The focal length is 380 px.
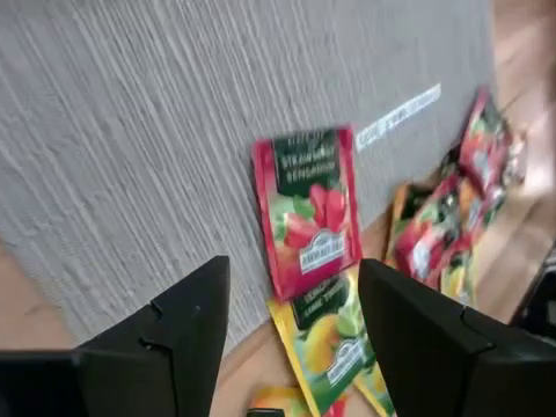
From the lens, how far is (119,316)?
133 millimetres

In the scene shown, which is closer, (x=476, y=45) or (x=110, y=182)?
(x=110, y=182)

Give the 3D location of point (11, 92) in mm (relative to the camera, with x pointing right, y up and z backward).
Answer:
(-77, 33, -105)

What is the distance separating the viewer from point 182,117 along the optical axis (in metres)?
0.140

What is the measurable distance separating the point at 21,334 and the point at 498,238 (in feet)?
1.264

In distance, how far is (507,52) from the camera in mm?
331

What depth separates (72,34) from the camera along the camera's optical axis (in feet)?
0.373

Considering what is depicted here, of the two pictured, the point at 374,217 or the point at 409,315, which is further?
the point at 374,217

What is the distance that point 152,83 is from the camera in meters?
0.131

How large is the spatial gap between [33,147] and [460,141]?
0.917 ft

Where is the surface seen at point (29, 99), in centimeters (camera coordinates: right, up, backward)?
(-7.3, 3.2, -10.8)

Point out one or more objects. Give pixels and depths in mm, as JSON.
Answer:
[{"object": "red packet", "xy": [311, 209], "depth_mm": 187}]

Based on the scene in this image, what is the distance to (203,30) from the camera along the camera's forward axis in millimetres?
142

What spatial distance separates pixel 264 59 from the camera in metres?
0.162

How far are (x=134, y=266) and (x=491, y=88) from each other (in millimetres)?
317

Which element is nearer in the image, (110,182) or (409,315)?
(409,315)

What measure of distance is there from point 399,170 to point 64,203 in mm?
190

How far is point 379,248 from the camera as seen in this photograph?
0.767ft
